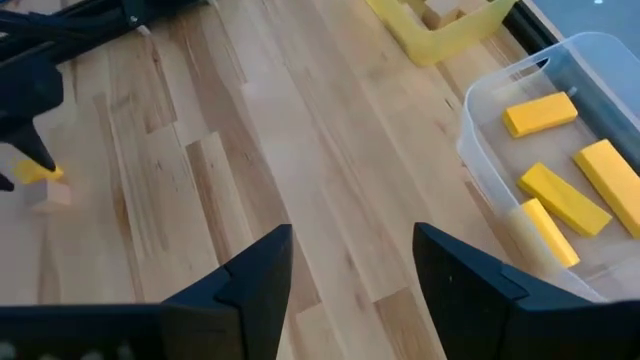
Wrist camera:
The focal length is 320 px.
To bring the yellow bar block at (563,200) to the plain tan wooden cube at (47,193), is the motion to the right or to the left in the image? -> left
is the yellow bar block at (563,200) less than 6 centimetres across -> yes
